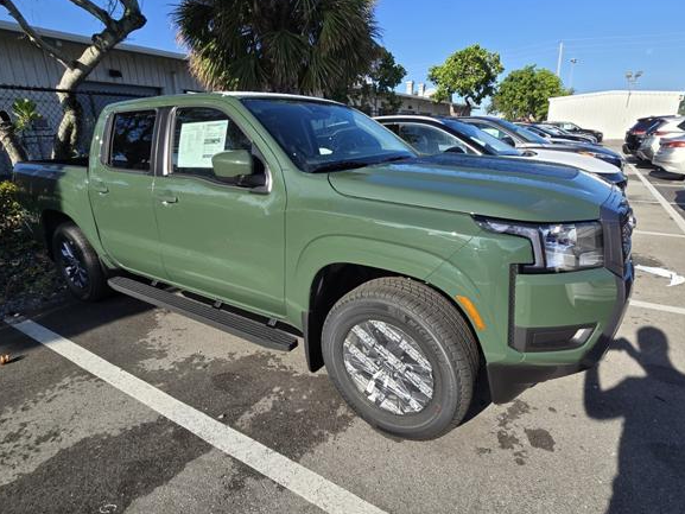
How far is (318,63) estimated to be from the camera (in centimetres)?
838

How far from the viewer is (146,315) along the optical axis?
3.94 meters

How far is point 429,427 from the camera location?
7.31 ft

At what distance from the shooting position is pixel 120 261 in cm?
369

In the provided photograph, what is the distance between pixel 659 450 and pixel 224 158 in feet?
9.25

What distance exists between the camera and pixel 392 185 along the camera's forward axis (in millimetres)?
2170

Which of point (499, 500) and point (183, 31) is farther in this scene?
point (183, 31)

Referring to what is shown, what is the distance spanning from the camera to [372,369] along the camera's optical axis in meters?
2.38

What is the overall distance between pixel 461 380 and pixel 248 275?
4.69 ft

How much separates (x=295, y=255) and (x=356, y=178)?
56 centimetres

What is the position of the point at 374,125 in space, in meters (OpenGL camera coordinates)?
(0.27, 1.11, -3.56)

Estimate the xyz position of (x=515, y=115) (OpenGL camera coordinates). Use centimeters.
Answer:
(1675, 1366, -4055)

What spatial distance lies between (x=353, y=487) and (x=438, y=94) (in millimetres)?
34016

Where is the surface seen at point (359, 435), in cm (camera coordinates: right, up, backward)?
(9, -101, -243)

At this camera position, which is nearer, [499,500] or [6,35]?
[499,500]

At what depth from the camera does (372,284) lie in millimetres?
2268

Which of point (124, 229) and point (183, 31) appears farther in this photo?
point (183, 31)

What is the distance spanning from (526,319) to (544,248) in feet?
1.06

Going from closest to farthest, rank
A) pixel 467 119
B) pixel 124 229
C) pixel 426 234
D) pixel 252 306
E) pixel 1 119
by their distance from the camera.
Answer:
pixel 426 234, pixel 252 306, pixel 124 229, pixel 1 119, pixel 467 119

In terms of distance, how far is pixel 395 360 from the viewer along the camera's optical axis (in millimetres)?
2279

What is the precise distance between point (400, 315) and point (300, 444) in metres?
0.94

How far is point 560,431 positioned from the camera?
2414 millimetres

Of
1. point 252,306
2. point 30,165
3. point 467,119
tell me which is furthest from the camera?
point 467,119
